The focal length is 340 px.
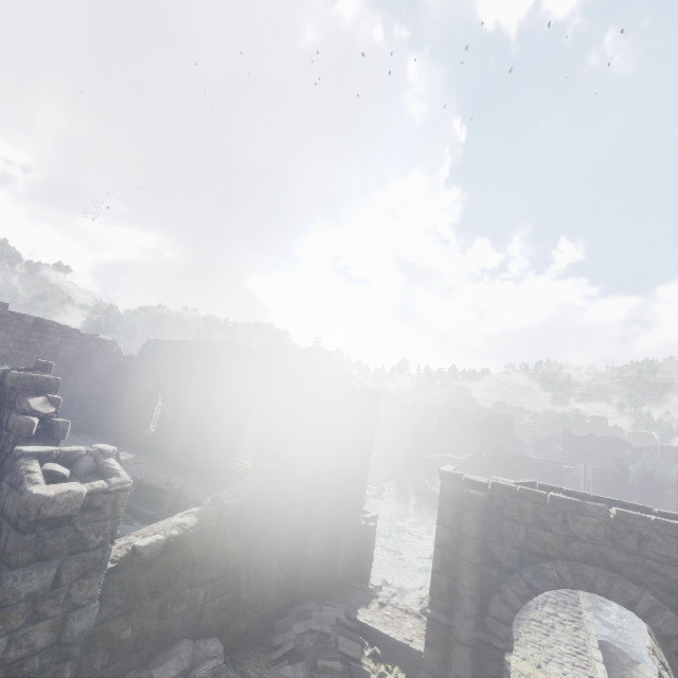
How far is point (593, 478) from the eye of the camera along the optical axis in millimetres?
45000

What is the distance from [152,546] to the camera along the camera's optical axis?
6.68 metres

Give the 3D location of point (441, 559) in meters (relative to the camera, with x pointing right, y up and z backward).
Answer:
(2.92, -6.30, -9.67)

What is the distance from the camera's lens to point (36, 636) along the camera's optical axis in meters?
4.95

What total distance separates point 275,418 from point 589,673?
1647 cm

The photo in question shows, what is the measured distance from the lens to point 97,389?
23203 mm

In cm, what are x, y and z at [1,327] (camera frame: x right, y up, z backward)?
(-1899, 63, -1908)

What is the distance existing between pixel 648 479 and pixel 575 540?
131ft

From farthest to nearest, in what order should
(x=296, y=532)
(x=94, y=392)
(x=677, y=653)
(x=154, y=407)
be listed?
(x=94, y=392), (x=154, y=407), (x=296, y=532), (x=677, y=653)

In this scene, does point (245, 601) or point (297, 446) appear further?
point (297, 446)

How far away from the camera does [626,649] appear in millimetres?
18938

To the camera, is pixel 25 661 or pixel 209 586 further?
pixel 209 586

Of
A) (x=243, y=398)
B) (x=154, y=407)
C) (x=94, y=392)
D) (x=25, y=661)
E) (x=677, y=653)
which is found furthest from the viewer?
(x=94, y=392)

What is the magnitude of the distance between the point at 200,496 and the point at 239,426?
12.6 ft

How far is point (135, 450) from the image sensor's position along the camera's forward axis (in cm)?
2005

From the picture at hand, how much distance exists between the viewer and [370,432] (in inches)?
540

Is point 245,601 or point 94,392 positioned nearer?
point 245,601

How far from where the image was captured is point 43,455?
577 cm

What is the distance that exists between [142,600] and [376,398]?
9569mm

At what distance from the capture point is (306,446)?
10891 mm

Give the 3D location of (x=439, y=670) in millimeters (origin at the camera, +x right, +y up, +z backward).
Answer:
(2679, -8858, -9070)

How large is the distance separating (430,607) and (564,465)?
3353cm

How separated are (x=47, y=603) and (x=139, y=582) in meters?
1.68
